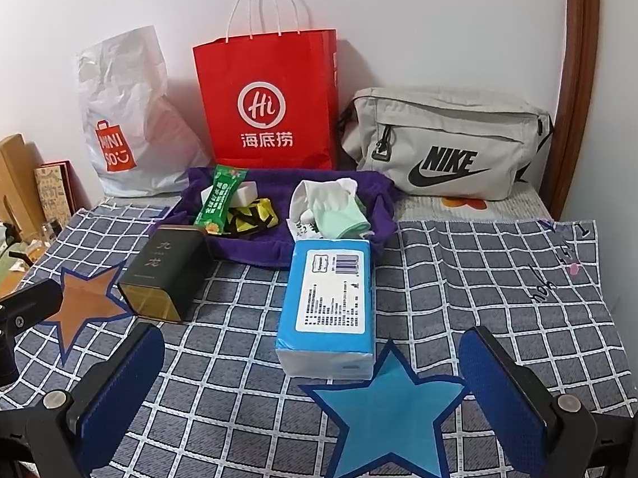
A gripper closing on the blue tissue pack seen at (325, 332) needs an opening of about 8.8 cm.
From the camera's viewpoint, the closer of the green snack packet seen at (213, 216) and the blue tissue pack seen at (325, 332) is the blue tissue pack.
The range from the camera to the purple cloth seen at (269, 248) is 44.1 cm.
